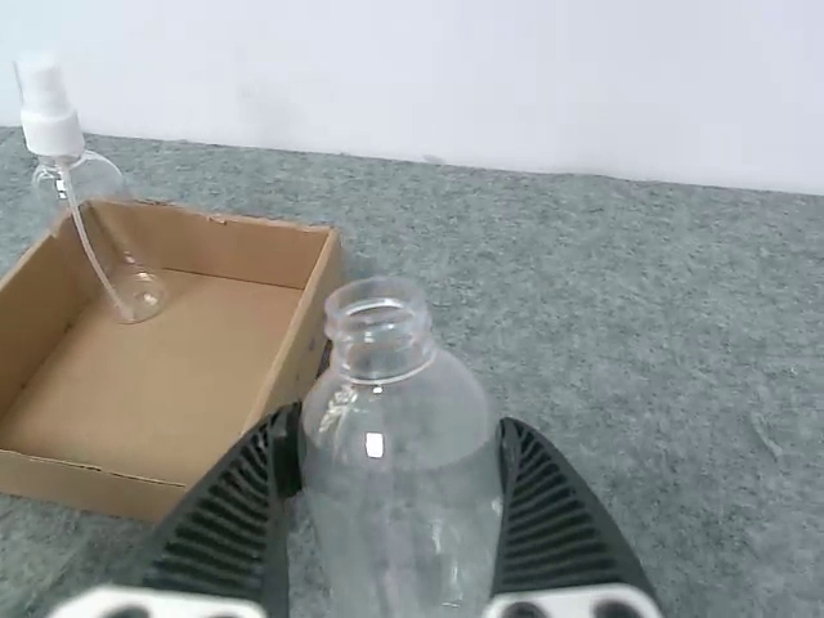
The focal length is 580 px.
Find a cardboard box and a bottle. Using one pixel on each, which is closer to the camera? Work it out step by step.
Cardboard box: at (119, 412), depth ~ 28.8 cm
Bottle: at (399, 443), depth ~ 11.7 cm
Comparison: 11.7 < 28.8
Closer to the camera: bottle
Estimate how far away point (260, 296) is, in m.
0.34
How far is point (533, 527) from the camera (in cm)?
9.6
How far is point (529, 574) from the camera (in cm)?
8.6
